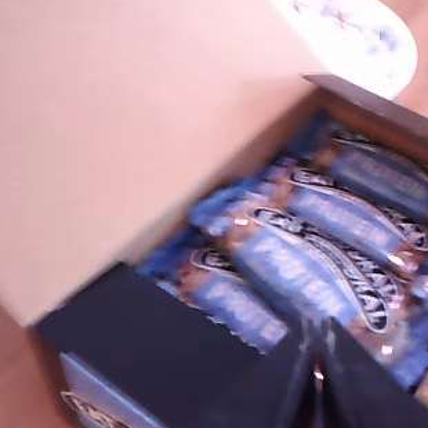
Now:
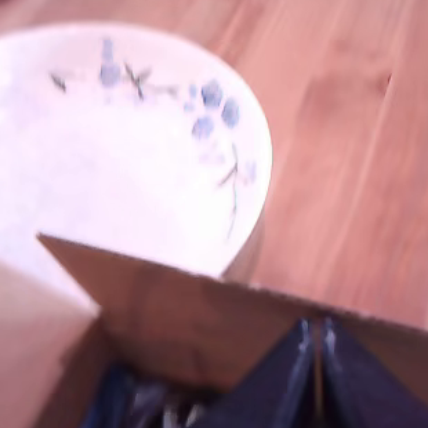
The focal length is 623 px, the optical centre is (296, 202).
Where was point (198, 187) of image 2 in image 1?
[363, 79]
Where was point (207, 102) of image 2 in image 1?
[382, 38]
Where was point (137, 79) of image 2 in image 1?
[342, 17]
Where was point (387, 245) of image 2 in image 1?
out of view
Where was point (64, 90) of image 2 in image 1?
[298, 12]
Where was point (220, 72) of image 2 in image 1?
[396, 24]
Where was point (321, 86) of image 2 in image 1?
out of view
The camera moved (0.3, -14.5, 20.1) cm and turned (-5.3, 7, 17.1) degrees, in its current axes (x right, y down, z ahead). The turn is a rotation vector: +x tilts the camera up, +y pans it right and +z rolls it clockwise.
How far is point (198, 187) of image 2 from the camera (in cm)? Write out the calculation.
Same point in image 1: (363, 79)
Lens distortion: small
With the camera's turn undone = (363, 79) rotated by (5.3, -7, -17.1) degrees = (240, 16)
Shift in y = 16 - 187 = -171 px
Pixels from centre = 16 - 202 = -186 px
Depth = (focal length * move down - pixels from centre * move ahead) / shift = (623 * (-14.5) - (-186) * 20.1) / (-171) = (-9033.5 - (-3738.6)) / (-171) = -5294.9 / (-171) = 31.0 cm
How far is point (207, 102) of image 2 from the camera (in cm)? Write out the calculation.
Same point in image 1: (382, 38)
Lens distortion: small
With the camera's turn undone = (382, 38) rotated by (5.3, -7, -17.1) degrees = (246, -31)
Shift in y = -31 - 102 = -133 px
Pixels from centre = -31 - 202 = -233 px
Depth = (focal length * move down - pixels from centre * move ahead) / shift = (623 * (-14.5) - (-233) * 20.1) / (-133) = (-9033.5 - (-4683.3)) / (-133) = -4350.2 / (-133) = 32.7 cm
